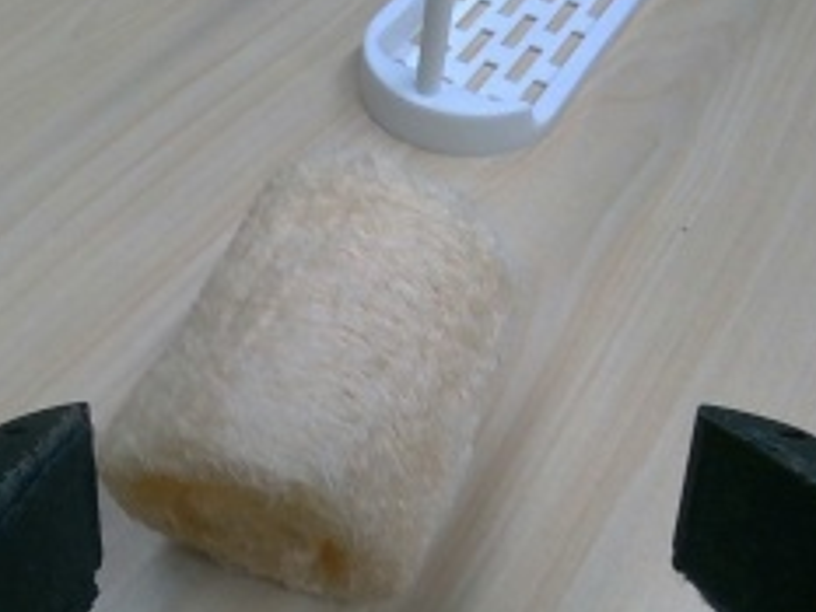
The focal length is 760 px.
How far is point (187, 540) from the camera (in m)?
0.15
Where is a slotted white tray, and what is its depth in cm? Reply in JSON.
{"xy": [485, 47], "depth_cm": 26.0}
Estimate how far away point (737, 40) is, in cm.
26.8
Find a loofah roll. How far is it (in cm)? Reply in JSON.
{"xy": [288, 438], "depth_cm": 11.8}
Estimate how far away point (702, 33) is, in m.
0.27
